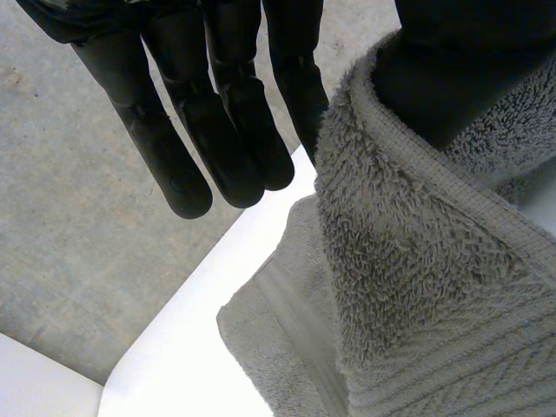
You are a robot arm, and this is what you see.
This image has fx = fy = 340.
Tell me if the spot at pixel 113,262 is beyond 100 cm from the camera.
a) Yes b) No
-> b
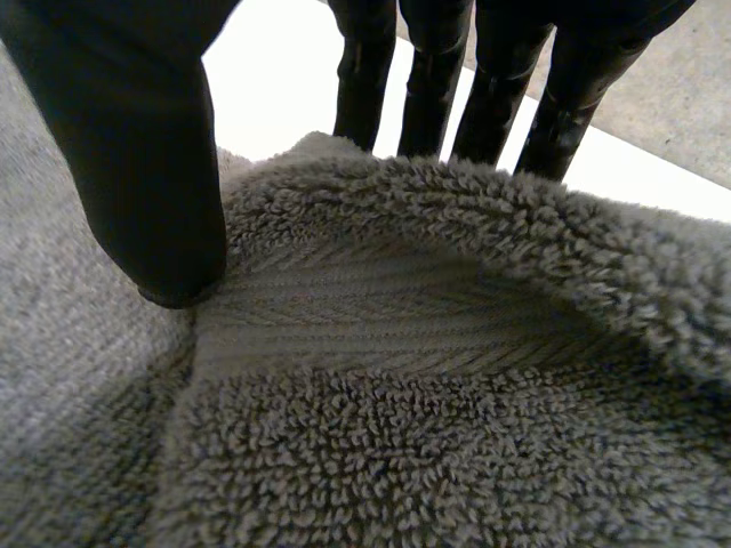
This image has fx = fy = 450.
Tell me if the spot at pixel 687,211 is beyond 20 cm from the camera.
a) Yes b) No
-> a
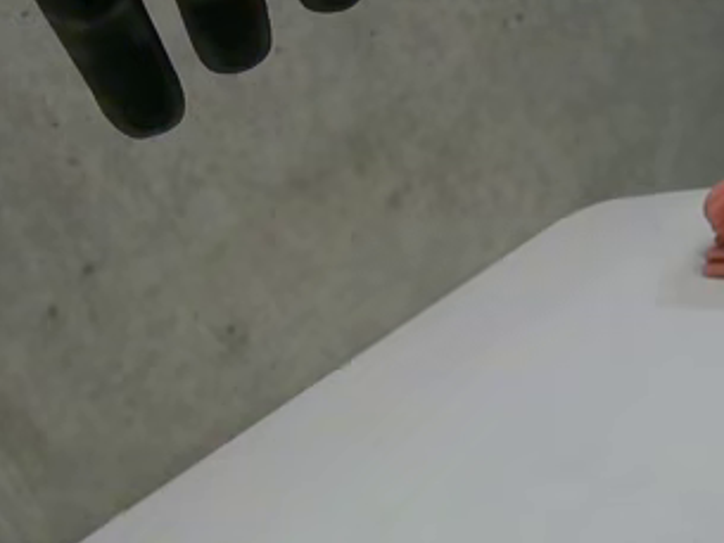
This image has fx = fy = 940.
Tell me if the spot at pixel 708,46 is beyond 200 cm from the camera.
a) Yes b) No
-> b
